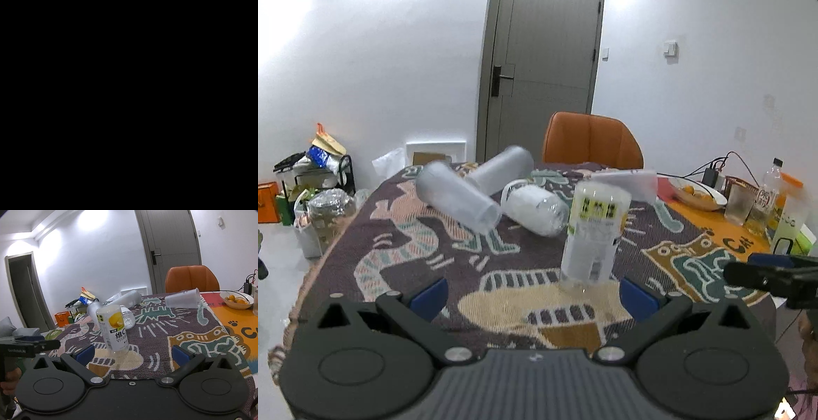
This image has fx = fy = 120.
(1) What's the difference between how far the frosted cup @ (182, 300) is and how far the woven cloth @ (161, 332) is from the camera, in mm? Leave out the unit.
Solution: 97
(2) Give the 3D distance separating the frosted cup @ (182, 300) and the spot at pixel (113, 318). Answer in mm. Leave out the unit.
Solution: 328
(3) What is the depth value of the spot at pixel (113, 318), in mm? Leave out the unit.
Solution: 264
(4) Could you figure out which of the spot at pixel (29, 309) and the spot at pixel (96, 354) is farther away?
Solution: spot at pixel (29, 309)
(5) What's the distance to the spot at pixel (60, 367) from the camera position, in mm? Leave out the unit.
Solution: 76
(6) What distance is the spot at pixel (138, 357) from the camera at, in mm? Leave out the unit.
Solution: 292
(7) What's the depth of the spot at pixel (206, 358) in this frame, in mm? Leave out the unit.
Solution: 78
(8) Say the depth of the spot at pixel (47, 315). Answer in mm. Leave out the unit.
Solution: 2371
